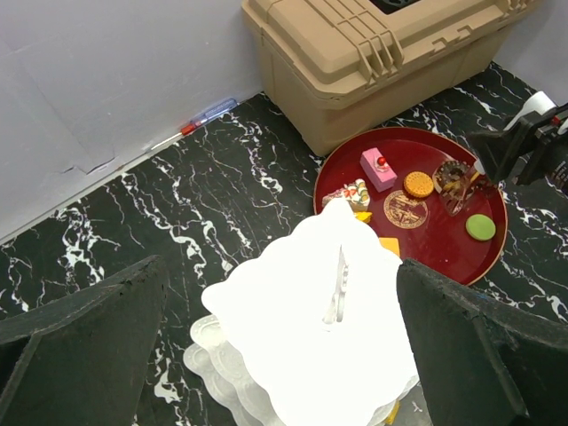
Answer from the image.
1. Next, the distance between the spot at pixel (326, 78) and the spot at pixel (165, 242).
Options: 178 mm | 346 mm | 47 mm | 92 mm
346 mm
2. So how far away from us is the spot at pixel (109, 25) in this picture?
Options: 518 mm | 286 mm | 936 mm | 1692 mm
518 mm
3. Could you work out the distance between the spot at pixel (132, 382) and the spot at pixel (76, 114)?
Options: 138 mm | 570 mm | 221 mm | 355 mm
570 mm
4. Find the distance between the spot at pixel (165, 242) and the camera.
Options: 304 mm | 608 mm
608 mm
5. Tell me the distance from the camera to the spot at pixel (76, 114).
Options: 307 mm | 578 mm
578 mm
